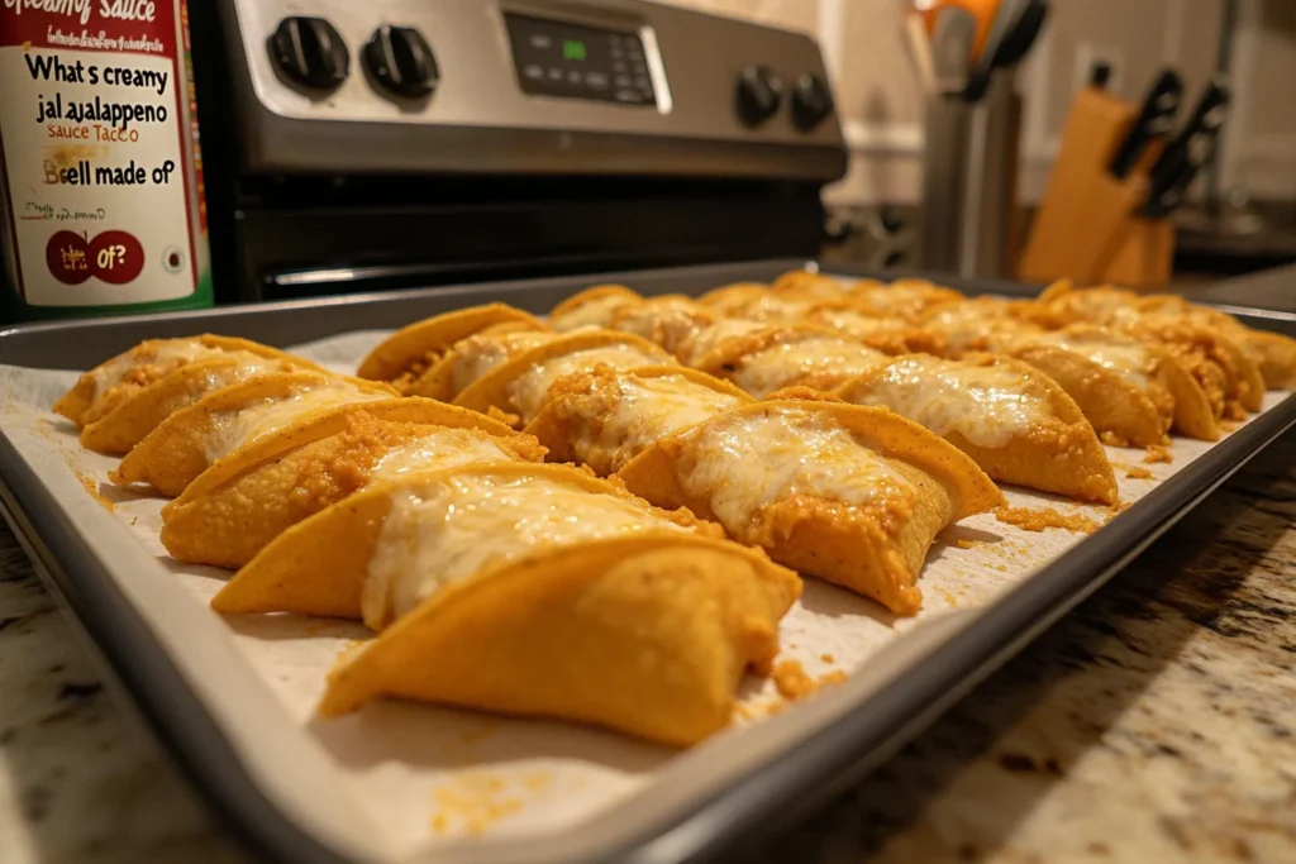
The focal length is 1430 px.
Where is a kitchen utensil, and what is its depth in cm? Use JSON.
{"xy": [1187, 151], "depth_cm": 113.8}
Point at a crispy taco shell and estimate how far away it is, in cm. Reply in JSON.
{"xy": [587, 638], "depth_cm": 42.5}
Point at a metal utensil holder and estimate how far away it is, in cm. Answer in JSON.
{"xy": [971, 181], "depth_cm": 102.3}
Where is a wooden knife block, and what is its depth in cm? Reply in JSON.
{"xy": [1097, 206], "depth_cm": 117.4}
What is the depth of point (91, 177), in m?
0.615
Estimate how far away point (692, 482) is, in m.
0.515
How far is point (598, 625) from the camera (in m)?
0.425
